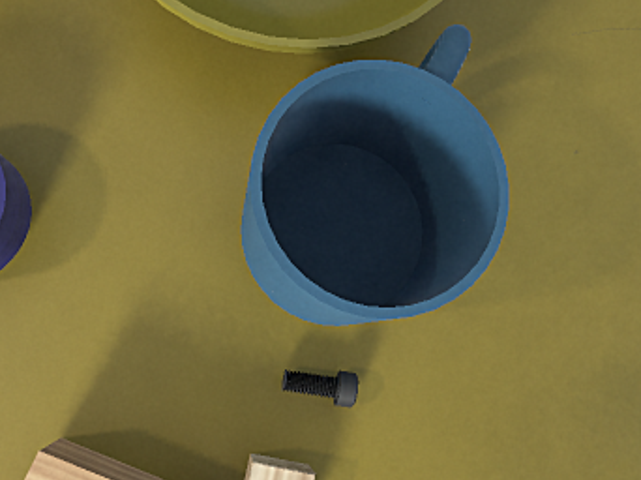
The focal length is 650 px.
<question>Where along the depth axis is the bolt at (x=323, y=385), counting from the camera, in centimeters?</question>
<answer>23.8</answer>
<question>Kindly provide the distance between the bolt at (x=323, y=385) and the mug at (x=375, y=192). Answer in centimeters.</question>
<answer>7.7</answer>
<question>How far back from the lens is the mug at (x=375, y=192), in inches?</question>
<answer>10.2</answer>
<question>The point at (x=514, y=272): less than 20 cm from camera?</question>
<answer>no</answer>
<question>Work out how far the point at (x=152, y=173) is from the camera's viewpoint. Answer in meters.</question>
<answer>0.250</answer>
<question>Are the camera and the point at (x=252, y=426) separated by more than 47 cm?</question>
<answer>no</answer>
